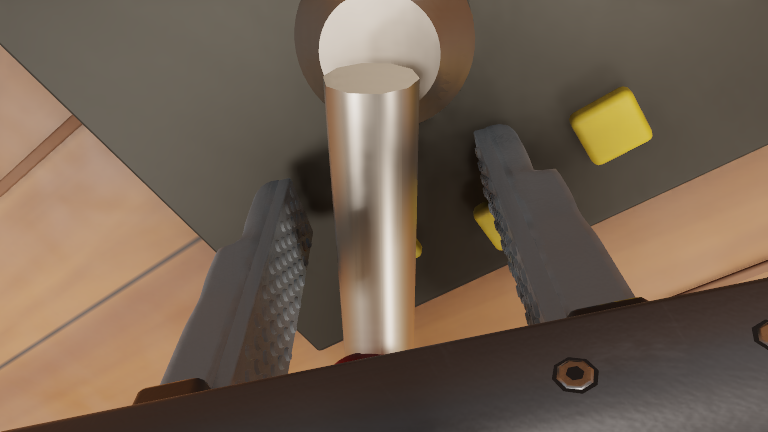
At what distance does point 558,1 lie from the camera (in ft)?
0.412

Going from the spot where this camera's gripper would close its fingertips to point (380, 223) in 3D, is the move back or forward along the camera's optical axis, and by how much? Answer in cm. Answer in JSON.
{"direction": "back", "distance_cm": 3.5}

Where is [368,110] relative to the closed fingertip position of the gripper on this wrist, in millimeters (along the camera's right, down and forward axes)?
(-4, -11, -49)

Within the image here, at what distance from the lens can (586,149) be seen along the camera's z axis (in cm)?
14.0

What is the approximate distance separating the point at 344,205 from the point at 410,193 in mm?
15

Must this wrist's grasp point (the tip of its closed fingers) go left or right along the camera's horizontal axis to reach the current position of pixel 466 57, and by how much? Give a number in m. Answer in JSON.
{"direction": "right", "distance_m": 0.018}

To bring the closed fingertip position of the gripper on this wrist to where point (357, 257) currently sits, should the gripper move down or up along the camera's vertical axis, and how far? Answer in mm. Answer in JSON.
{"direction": "down", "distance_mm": 19}

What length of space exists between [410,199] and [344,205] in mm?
15

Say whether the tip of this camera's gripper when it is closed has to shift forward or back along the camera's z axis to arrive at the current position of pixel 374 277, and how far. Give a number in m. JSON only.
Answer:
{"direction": "back", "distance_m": 0.026}

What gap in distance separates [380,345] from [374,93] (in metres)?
0.068

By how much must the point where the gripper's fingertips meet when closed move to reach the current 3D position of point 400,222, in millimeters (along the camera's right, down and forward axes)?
(2, 11, -32)

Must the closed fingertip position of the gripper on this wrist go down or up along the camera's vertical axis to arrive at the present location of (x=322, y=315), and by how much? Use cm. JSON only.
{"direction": "down", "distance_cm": 4.5}

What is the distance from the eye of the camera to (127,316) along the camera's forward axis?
219mm

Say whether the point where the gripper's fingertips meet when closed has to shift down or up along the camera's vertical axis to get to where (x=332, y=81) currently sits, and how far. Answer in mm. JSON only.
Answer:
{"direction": "up", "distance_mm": 18}

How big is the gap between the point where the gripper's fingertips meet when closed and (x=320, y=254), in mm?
38

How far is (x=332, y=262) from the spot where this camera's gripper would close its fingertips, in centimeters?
3.9

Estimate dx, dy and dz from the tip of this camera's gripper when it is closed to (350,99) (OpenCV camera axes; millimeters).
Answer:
(-8, -13, -50)

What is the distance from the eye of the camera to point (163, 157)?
6.33 inches

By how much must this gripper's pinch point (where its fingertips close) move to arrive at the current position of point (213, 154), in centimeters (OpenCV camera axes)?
(-5.2, -0.9, 0.6)

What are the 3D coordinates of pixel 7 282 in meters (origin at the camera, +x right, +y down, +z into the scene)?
(-0.152, 0.027, 0.215)
